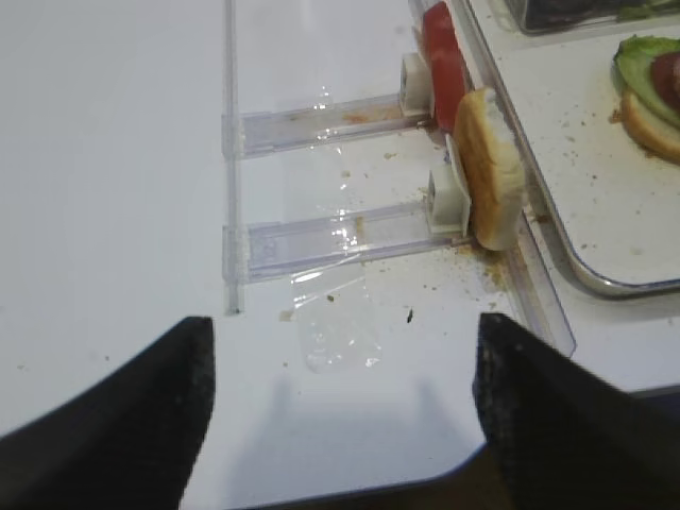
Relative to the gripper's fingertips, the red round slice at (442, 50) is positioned 0.065 m right, 0.056 m up and 0.243 m forward.
